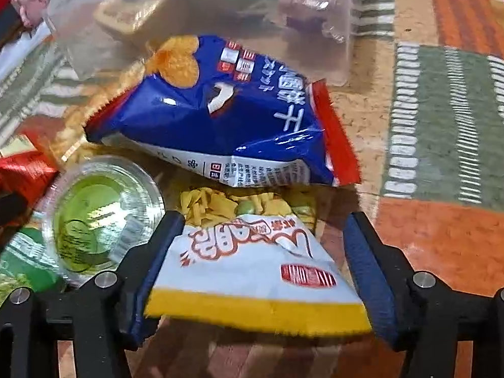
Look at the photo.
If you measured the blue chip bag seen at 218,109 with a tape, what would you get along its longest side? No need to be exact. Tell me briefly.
Along its longest axis, the blue chip bag seen at 218,109 measures 9 cm.
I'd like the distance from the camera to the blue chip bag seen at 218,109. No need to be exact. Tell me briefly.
The camera sees the blue chip bag seen at 218,109 at a depth of 11 cm.
